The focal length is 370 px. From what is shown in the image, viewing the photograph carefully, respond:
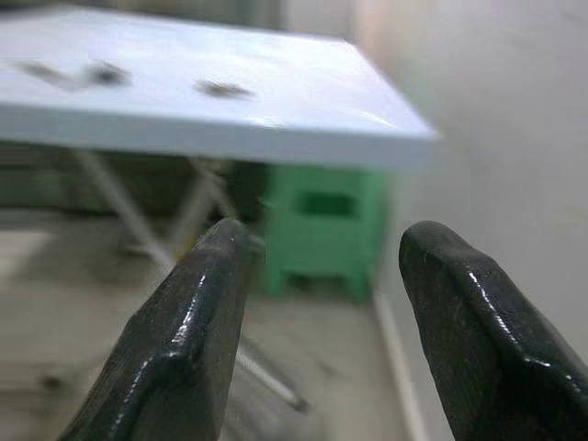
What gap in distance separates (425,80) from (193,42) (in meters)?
0.55

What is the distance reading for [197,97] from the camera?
0.41 meters

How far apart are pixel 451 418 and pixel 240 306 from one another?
0.05 meters

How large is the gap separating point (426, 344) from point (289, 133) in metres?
0.32

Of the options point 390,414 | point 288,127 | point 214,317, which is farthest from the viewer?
point 390,414

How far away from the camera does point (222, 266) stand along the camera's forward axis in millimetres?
74

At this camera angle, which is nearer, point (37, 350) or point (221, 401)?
point (221, 401)

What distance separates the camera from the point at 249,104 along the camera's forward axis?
41.1 centimetres

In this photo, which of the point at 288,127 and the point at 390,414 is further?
the point at 390,414

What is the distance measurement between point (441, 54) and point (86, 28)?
0.77 m

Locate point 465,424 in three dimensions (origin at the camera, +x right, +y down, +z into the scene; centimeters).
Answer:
(3.2, 3.9, 6.7)

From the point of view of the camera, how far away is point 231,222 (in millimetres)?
97

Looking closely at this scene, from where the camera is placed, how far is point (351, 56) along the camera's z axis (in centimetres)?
77.6

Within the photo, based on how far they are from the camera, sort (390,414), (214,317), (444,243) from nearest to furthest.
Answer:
1. (214,317)
2. (444,243)
3. (390,414)

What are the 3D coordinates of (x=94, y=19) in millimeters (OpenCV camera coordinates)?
(-459, -454, 842)

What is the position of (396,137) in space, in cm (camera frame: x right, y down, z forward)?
(10.8, -8.2, 38.1)

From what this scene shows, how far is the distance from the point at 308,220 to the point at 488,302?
945mm

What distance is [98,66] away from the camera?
0.46 metres

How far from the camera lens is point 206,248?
7.9cm

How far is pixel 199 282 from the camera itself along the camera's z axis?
6.8 cm

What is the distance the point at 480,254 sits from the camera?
0.08m

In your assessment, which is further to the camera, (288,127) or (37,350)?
(37,350)

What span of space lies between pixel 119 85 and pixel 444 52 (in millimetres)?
737
